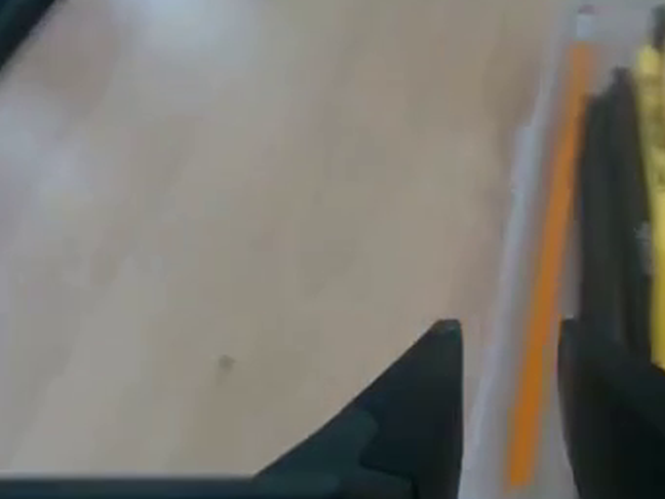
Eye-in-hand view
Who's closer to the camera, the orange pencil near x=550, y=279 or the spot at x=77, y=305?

orange pencil near x=550, y=279

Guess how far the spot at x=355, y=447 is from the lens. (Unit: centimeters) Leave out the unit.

6.4

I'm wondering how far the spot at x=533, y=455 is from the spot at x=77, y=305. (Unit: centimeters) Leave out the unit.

13.4

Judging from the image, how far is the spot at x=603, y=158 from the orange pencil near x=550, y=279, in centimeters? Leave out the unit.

3.7

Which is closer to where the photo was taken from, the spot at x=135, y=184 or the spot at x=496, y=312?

spot at x=496, y=312

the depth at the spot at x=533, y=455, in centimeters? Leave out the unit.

14.1

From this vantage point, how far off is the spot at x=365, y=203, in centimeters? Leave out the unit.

19.3

